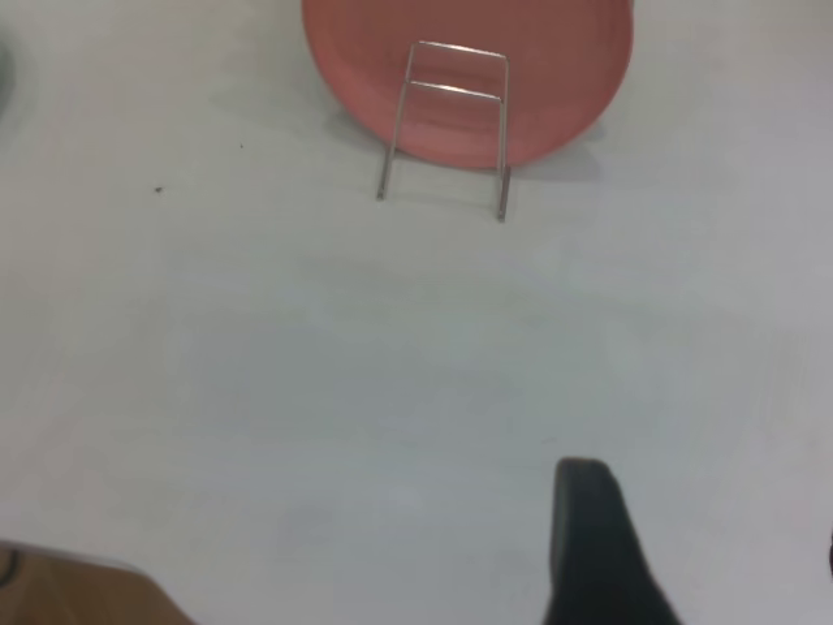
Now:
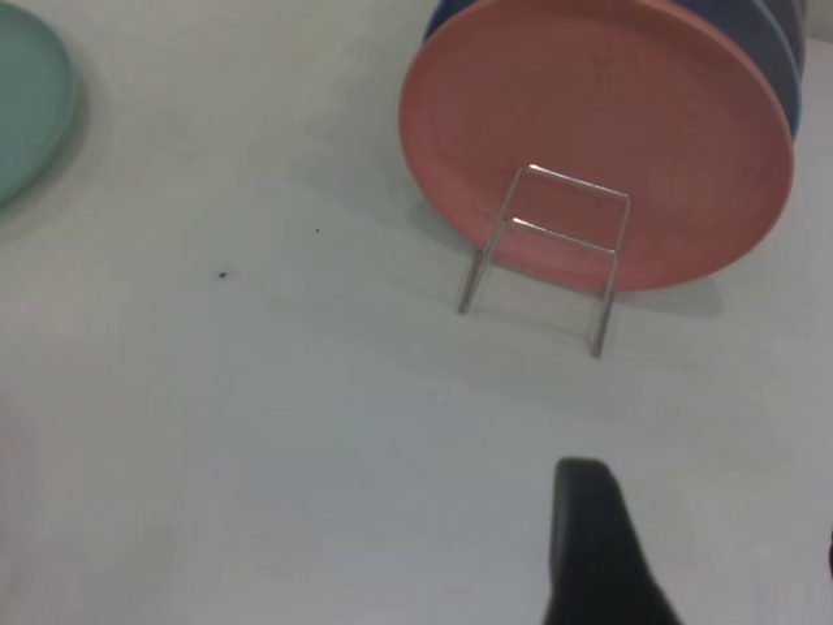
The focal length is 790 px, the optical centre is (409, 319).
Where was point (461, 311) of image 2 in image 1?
[379, 196]
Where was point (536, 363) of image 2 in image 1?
[450, 232]
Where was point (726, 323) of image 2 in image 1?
[606, 184]
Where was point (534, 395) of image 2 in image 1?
[451, 257]
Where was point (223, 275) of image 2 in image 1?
[157, 189]
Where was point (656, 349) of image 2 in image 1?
[550, 210]
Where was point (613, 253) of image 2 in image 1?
[503, 127]
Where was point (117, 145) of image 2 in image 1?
[46, 93]
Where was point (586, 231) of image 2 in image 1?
[478, 113]
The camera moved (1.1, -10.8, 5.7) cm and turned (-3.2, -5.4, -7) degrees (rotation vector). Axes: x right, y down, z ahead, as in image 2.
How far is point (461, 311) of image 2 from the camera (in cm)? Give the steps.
In image 1: (379, 196)
Lens distortion: small
Corrected for the turn = (379, 196) rotated by (3.2, 5.4, 7) degrees = (472, 152)
Parallax in y = 152 - 311 = -159 px
Pixels from centre = 152 - 319 = -167 px
Depth = (focal length * move down - pixels from centre * move ahead) / parallax = (790 * (-10.8) - (-167) * 5.7) / (-159) = (-8532 - (-951.9)) / (-159) = -7580.1 / (-159) = 47.7 cm
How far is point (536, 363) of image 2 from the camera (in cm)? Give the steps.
In image 1: (450, 232)
Lens distortion: small
Corrected for the turn = (450, 232) rotated by (3.2, 5.4, 7) degrees = (539, 196)
Parallax in y = 196 - 363 = -167 px
Pixels from centre = 196 - 319 = -123 px
Depth = (focal length * move down - pixels from centre * move ahead) / parallax = (790 * (-10.8) - (-123) * 5.7) / (-167) = (-8532 - (-701.1)) / (-167) = -7830.9 / (-167) = 46.9 cm
